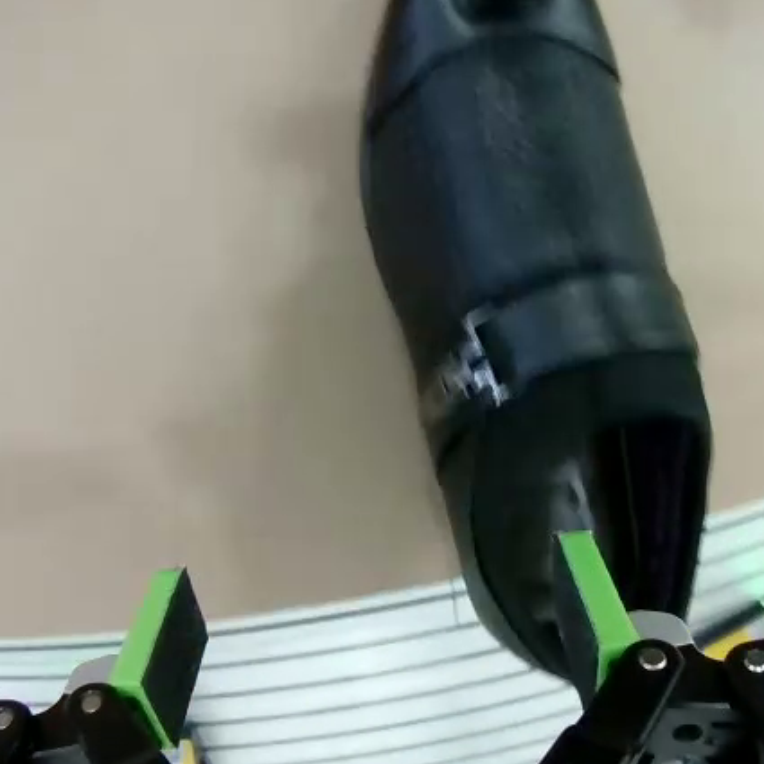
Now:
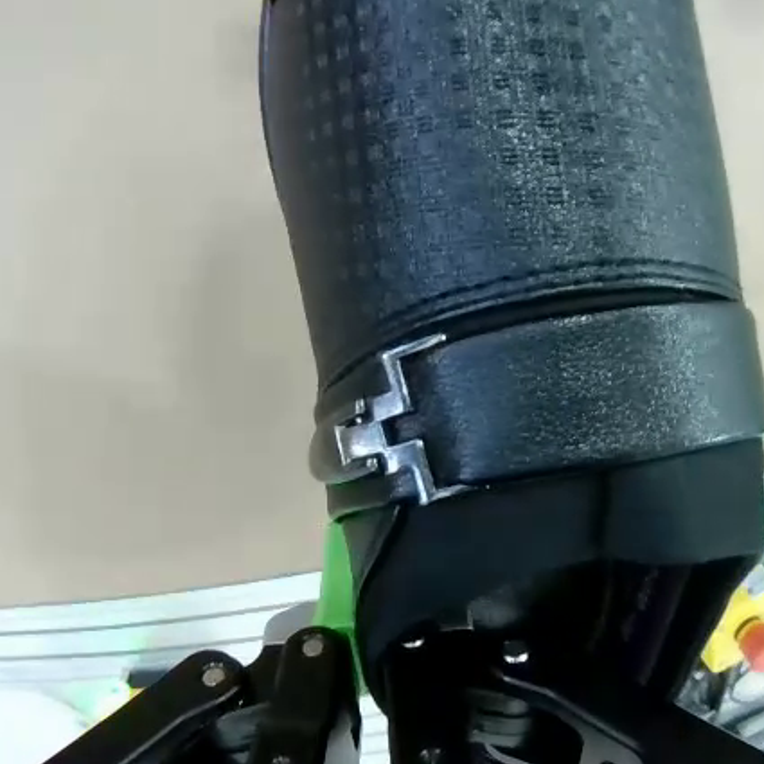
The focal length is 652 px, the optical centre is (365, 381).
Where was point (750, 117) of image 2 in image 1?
[721, 117]
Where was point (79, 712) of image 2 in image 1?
hidden
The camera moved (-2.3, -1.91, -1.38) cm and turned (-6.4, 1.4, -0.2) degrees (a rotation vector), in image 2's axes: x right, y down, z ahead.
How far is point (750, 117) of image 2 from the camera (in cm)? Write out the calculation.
Match in image 1: (721, 117)
Lens distortion: too large to triangulate
Depth by eye ≈ 22.4 cm
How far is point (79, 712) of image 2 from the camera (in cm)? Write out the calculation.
Match in image 1: hidden, so can't triangulate
Depth by eye ≈ 48.7 cm
